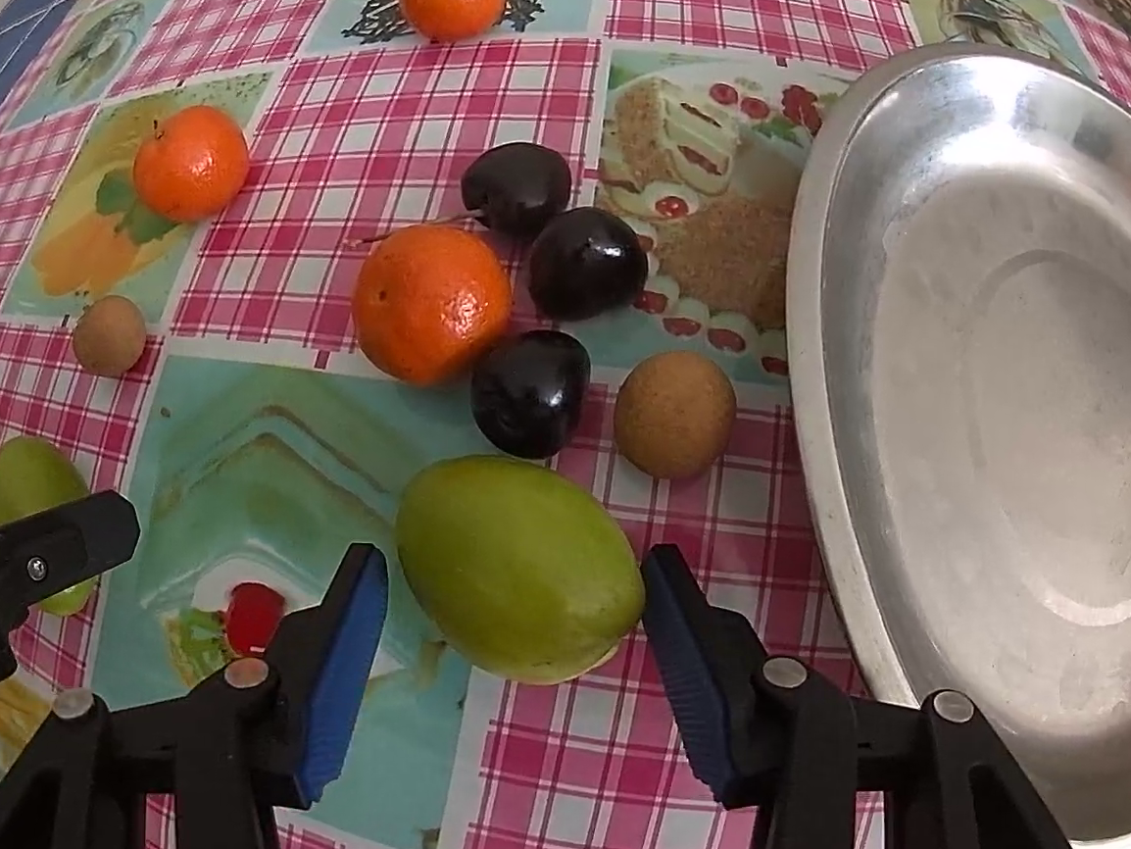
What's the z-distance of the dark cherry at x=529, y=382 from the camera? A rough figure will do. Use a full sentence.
The range from the camera to the dark cherry at x=529, y=382 is 5 in.

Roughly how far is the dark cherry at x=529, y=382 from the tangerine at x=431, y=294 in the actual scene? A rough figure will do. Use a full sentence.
Taking depth into account, the dark cherry at x=529, y=382 and the tangerine at x=431, y=294 are 1 in apart.

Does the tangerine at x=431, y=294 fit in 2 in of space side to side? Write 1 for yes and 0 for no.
1

